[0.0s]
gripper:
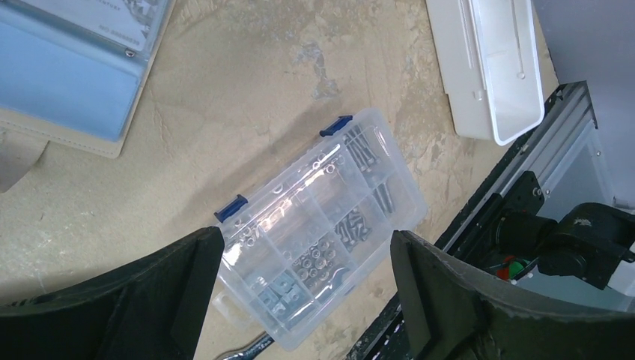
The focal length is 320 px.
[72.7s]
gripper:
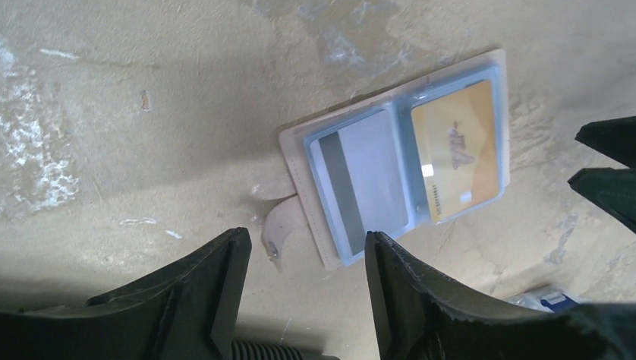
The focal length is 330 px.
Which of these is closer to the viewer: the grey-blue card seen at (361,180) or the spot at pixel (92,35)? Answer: The spot at pixel (92,35).
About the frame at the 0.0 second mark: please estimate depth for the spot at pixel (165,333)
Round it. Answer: 0.10 m.
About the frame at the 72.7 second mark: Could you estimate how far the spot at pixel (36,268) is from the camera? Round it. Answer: 0.17 m.
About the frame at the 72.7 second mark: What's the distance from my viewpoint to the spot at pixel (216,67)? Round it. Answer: 0.16 m.
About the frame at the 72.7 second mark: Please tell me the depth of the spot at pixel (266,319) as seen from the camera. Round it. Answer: 0.23 m.
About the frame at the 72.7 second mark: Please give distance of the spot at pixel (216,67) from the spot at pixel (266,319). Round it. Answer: 0.17 m.
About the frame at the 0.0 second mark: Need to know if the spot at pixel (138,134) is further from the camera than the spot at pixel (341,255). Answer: No.
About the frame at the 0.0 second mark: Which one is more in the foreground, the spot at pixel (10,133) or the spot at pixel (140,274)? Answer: The spot at pixel (140,274).
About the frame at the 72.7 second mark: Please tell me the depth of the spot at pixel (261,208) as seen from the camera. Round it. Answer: 0.20 m.
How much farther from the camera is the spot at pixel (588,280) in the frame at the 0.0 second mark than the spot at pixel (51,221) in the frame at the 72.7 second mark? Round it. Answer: 0.20 m.
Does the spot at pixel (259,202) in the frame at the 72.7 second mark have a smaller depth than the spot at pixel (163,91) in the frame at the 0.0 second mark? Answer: Yes.
